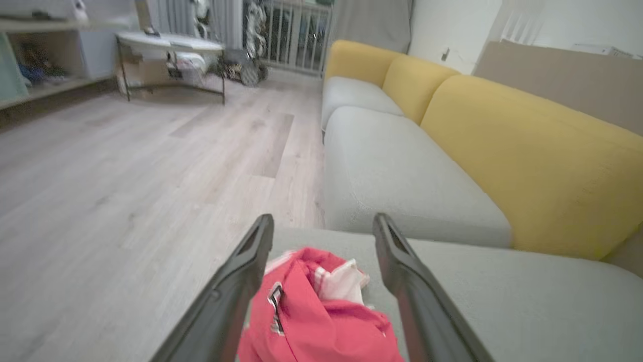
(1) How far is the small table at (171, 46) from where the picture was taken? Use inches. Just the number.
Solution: 74.0
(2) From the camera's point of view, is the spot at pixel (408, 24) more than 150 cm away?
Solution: Yes
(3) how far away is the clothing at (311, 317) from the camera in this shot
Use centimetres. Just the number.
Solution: 31.1
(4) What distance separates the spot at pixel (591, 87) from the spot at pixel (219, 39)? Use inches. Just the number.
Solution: 147.0
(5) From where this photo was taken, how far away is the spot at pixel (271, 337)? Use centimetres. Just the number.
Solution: 29.6
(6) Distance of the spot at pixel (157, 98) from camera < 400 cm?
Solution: Yes
